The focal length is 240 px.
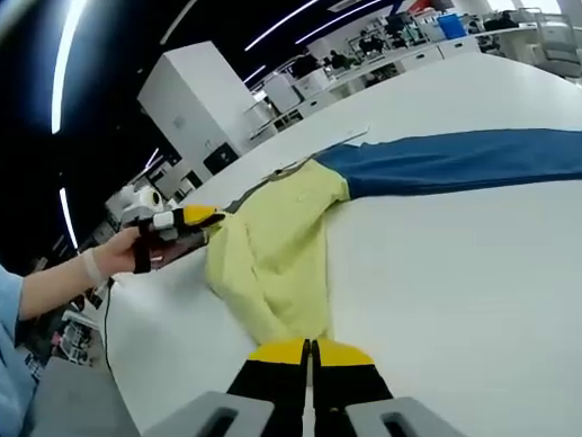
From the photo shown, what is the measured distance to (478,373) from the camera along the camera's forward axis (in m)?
0.072

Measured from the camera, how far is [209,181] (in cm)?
129.4

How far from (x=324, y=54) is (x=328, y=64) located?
1.054ft

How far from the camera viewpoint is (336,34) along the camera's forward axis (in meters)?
4.621

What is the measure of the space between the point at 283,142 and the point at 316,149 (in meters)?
0.354

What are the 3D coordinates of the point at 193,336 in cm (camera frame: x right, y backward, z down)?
(-12.4, -25.1, 14.4)

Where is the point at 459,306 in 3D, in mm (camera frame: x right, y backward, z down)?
(100, -108, 52)

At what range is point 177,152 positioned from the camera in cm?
338.0

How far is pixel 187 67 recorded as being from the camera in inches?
101.06

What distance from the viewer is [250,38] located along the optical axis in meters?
4.045

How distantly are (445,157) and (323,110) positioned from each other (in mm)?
790

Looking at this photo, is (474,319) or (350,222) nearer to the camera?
(474,319)

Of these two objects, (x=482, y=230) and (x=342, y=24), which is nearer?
(x=482, y=230)

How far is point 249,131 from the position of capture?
3.113 meters

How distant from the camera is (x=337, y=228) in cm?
24.6

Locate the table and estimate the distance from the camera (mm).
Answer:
(497, 276), 102 mm

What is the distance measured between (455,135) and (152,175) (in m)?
6.365

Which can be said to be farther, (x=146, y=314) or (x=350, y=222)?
(x=146, y=314)
